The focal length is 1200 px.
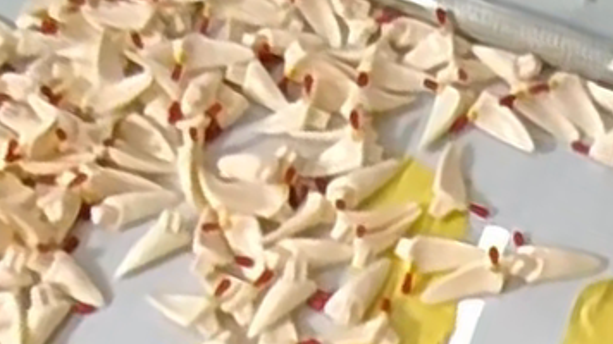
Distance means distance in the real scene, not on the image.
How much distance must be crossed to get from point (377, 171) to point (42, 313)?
0.219ft

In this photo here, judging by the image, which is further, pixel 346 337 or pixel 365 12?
pixel 365 12

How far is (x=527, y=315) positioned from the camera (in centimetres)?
20.6

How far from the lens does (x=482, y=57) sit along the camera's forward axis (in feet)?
0.778

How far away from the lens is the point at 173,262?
22.2cm

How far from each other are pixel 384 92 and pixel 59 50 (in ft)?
0.230

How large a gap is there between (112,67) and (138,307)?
2.12 inches

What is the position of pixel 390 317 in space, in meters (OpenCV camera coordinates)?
(0.015, 0.026, 0.210)

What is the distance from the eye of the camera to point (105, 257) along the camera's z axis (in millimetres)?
231

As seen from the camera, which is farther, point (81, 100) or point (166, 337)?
point (81, 100)

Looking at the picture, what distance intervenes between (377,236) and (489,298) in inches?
0.93

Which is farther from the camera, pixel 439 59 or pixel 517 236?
pixel 439 59

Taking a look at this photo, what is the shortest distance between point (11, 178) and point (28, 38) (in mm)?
37

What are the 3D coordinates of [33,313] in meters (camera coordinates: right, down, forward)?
(-0.049, 0.026, 0.221)

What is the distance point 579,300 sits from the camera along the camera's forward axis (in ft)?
0.673

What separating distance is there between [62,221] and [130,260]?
1.5cm

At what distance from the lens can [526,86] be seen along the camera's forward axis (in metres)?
0.231

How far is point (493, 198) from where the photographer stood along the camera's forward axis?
0.221 meters

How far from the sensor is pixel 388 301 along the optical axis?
212 mm

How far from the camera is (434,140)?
230mm

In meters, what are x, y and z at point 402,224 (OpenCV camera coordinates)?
(0.018, 0.010, 0.219)
